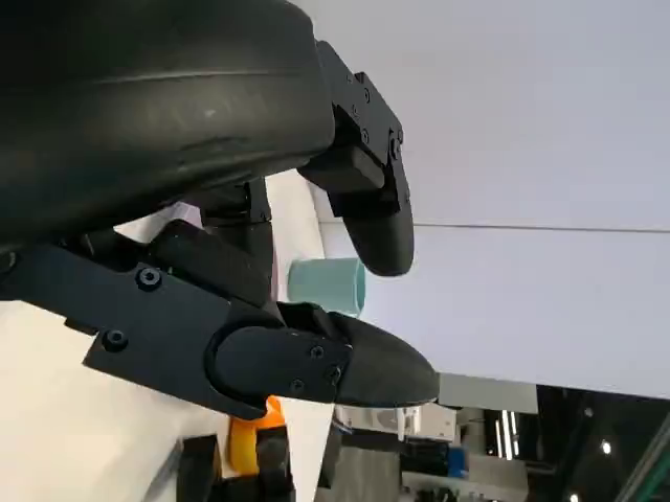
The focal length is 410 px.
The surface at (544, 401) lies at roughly 323.8 cm from the camera.
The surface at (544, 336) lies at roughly 69.0 cm from the camera.
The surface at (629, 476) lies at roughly 278.8 cm from the camera.
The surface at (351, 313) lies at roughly 54.2 cm from the camera.
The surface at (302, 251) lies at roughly 61.8 cm from the camera.
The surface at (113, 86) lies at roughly 5.6 cm from the camera.
